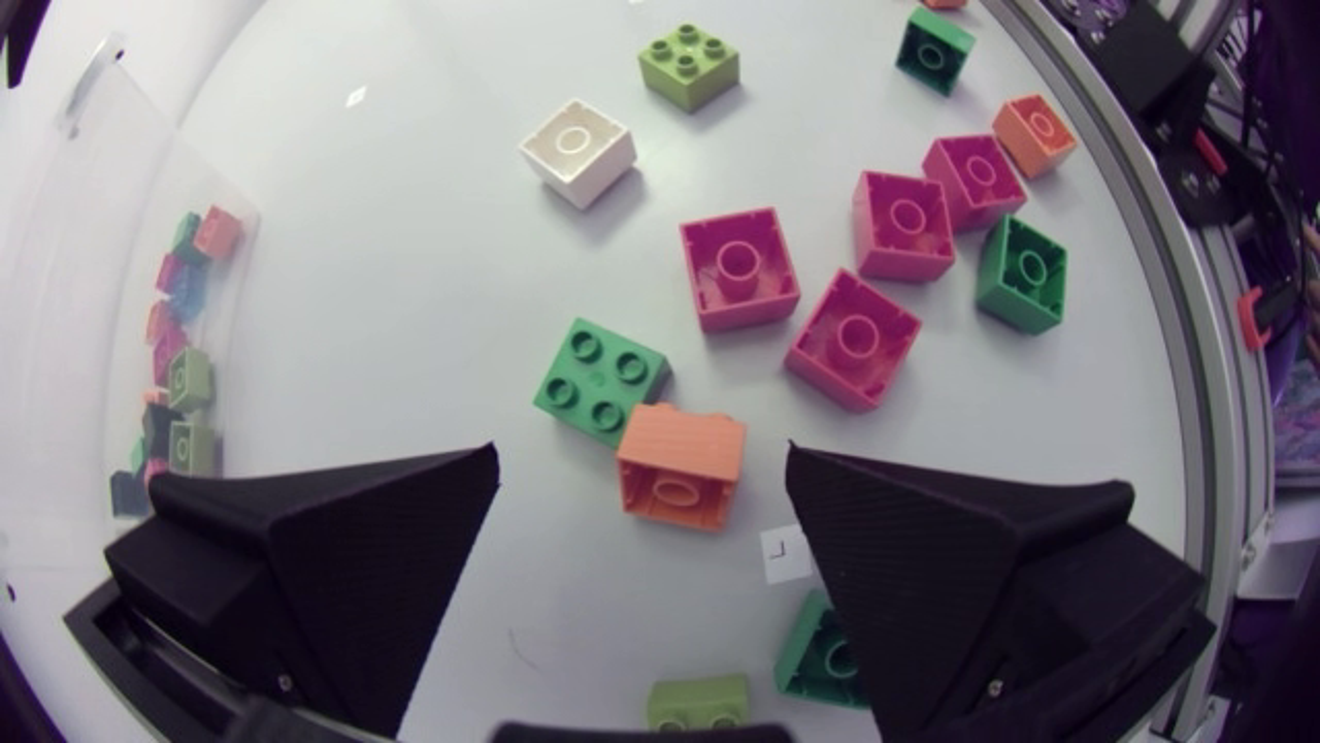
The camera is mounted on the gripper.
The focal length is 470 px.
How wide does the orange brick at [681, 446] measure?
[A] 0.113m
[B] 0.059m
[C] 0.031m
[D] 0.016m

C

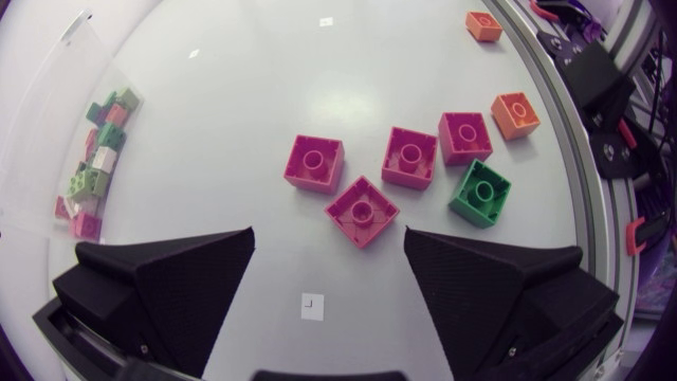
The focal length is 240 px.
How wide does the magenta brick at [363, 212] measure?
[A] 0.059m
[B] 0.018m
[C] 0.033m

C

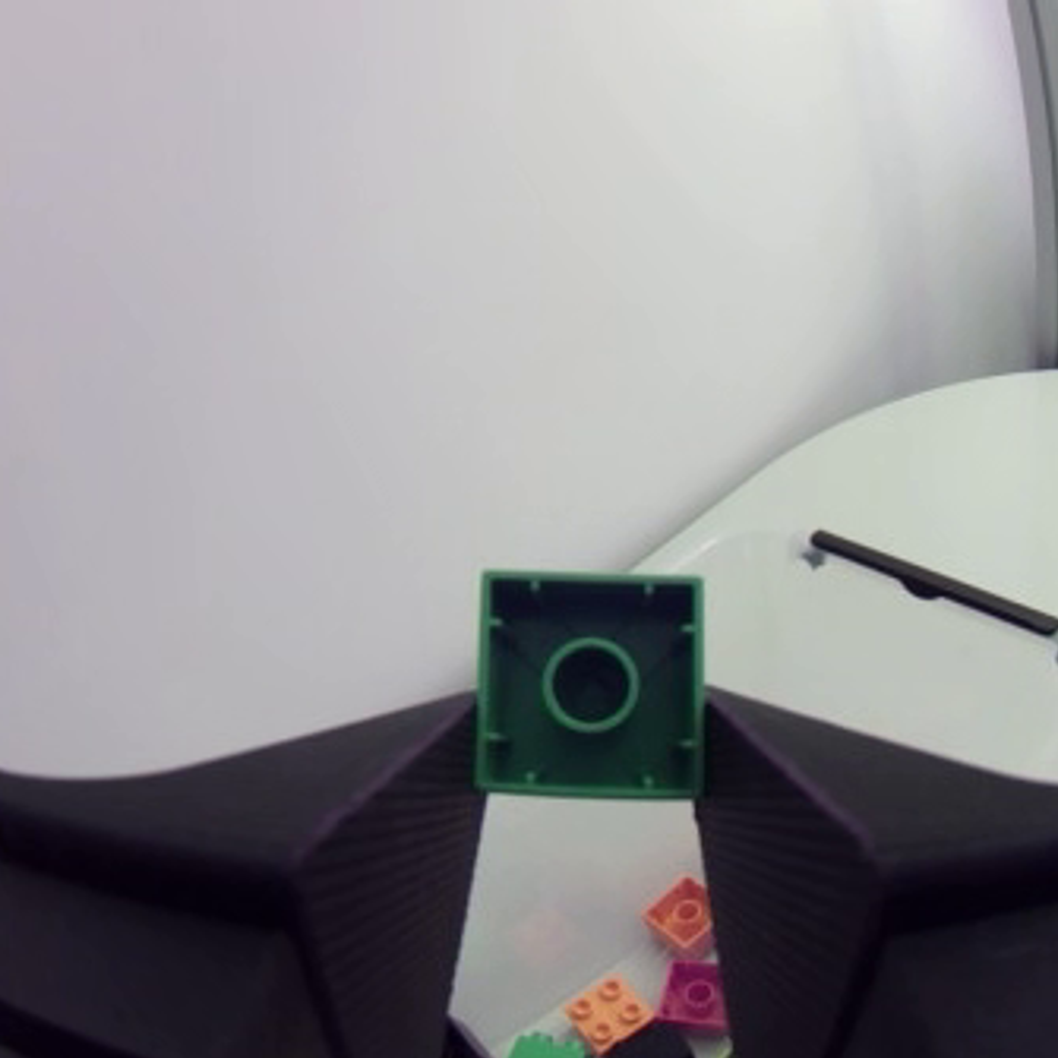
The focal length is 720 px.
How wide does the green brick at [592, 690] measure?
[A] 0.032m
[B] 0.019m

A

